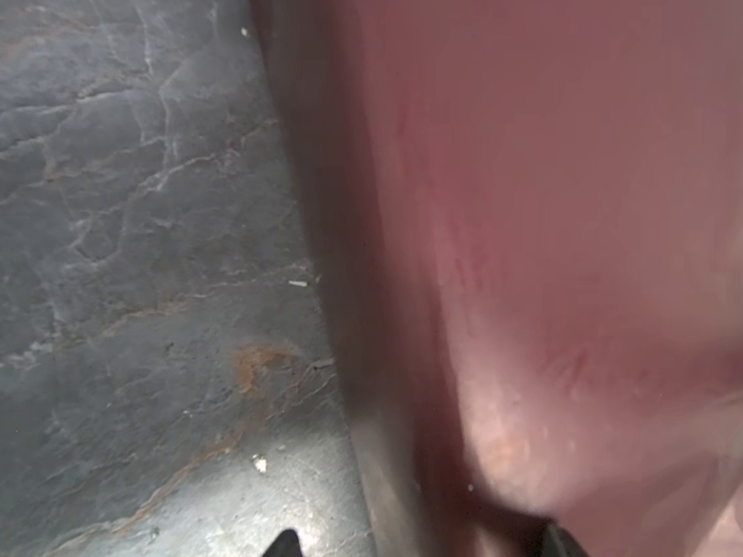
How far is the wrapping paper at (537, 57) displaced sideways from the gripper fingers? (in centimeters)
2 cm to the right
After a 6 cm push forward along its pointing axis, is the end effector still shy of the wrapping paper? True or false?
False
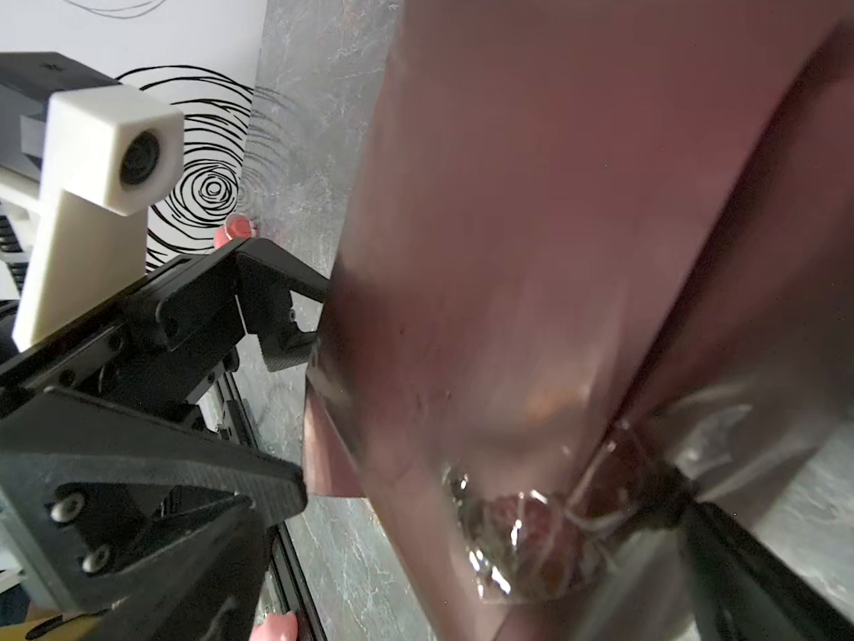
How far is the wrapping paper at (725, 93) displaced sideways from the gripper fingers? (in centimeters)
4 cm to the right
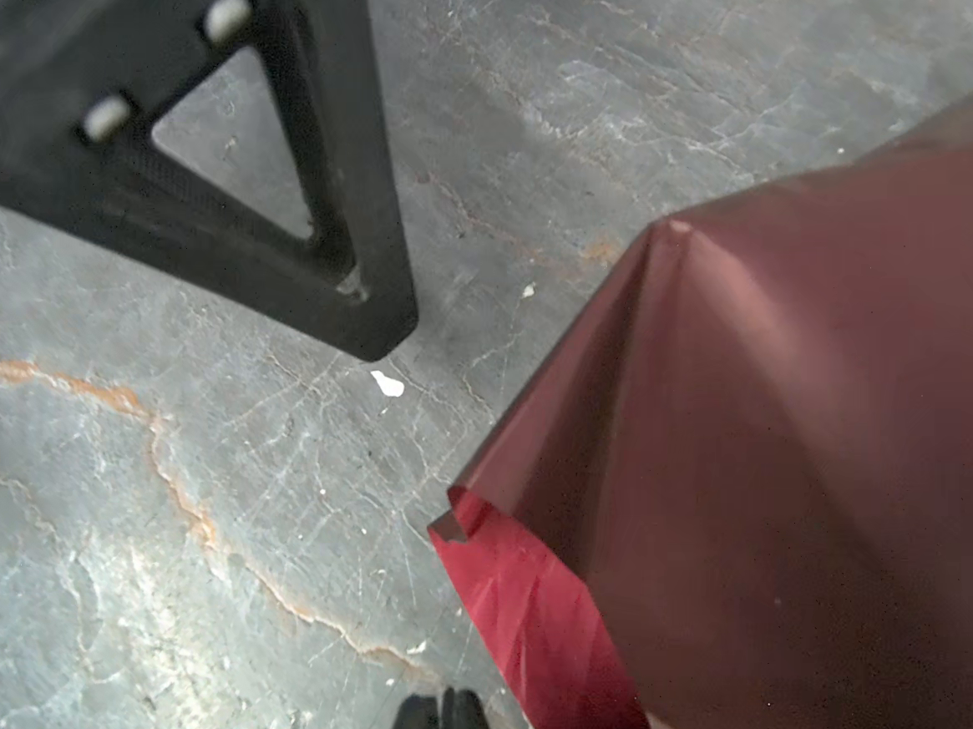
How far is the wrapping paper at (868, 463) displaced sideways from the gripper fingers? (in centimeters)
6 cm to the right
